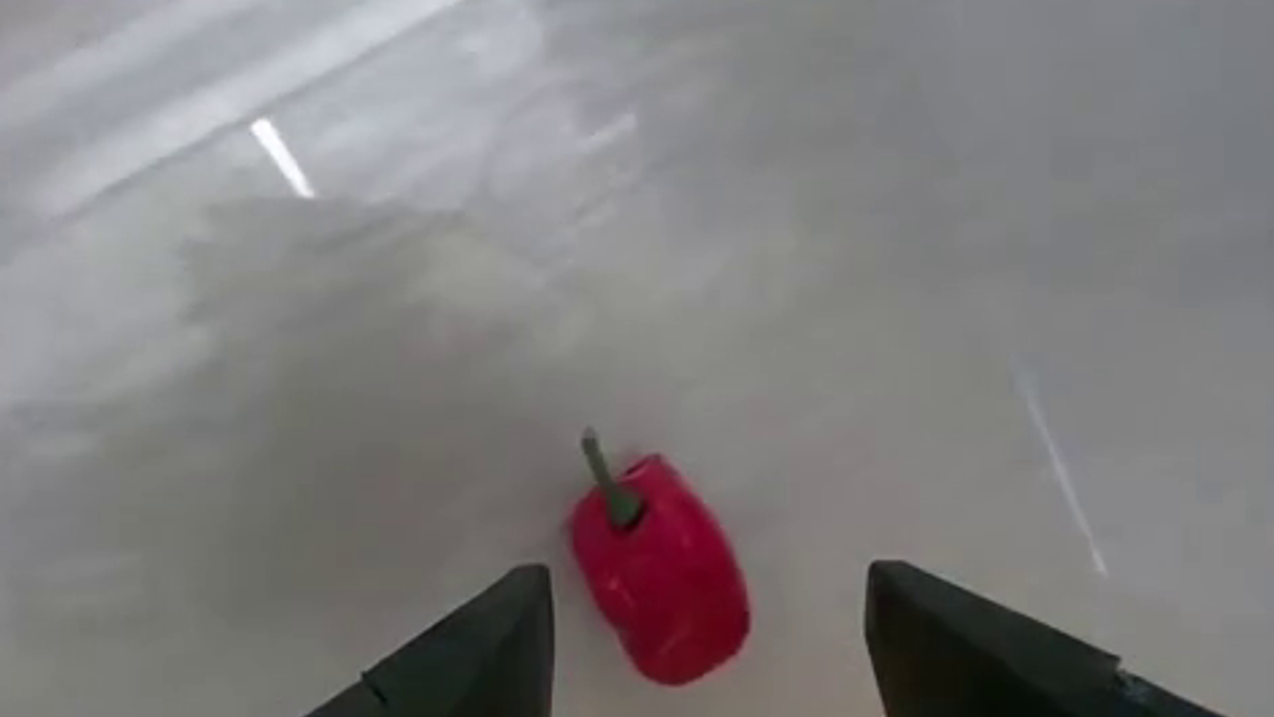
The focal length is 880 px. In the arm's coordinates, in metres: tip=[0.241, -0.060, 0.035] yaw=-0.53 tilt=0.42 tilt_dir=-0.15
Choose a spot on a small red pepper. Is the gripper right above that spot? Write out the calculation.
Small red pepper: pixel (655, 558)
Going straight down, the gripper lands at: (639, 563)
Error right in the picture ≈ 0.002 m
Error up in the picture ≈ 0.000 m
Picture right, in the arm's axes = (cos(yaw), sin(yaw)) = (cos(-0.53), sin(-0.53)) = (0.863, -0.506)
Picture up, in the arm's axes = (-sin(yaw), cos(yaw)) = (0.506, 0.863)
Move = error right × picture right + error up × picture up = 0.002 × (0.863, -0.506) + 0.000 × (0.506, 0.863) = (0.002, -0.001) m
Target = tip + move = (0.241, -0.060) + (0.002, -0.001) = (0.243, -0.061) m
Distance to move = √(0.002² + (-0.001)²) = 0.002 m
Lined up (within 0.02 m)? 0.002 < 0.02, so yes
